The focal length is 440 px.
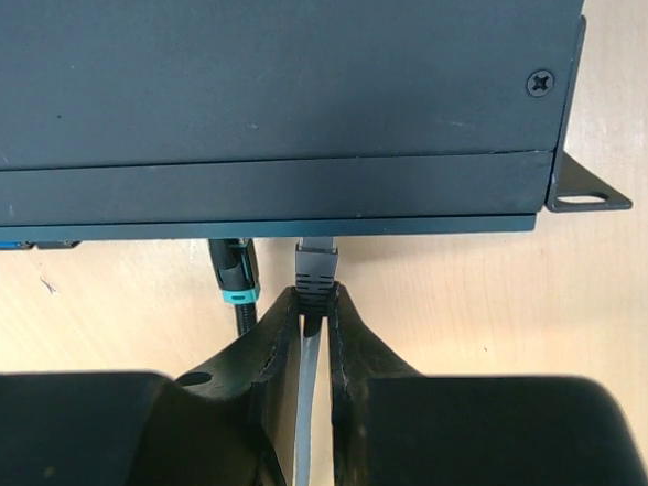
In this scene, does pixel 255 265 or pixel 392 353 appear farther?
pixel 255 265

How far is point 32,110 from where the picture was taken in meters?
0.10

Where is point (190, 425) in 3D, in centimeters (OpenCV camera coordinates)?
(-1.1, 1.5, 3.5)

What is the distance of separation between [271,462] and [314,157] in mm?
66

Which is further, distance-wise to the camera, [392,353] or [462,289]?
[462,289]

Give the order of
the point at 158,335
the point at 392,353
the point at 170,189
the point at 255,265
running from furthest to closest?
the point at 158,335 → the point at 255,265 → the point at 170,189 → the point at 392,353

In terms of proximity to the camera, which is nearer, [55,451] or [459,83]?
[55,451]

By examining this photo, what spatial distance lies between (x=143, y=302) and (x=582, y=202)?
16.1cm

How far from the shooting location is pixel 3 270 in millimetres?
178

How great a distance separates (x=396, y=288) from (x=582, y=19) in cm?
10.8

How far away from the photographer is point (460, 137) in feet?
0.32

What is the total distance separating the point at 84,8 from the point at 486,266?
145mm

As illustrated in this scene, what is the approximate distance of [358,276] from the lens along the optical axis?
16.8 cm

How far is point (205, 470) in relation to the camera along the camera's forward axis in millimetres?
38

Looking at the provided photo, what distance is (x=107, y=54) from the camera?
0.312 ft

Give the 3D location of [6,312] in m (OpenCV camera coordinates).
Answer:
(-0.137, 0.030, 0.188)

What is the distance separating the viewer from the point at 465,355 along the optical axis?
0.601 feet

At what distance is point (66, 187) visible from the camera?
0.11m

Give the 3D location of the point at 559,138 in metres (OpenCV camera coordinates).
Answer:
(0.053, -0.023, 0.096)

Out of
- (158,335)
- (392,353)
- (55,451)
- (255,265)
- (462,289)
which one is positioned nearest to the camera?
(55,451)

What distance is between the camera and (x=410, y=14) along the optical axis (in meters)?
0.09

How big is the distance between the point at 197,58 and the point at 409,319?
4.91 inches

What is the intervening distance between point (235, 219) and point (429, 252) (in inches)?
3.16
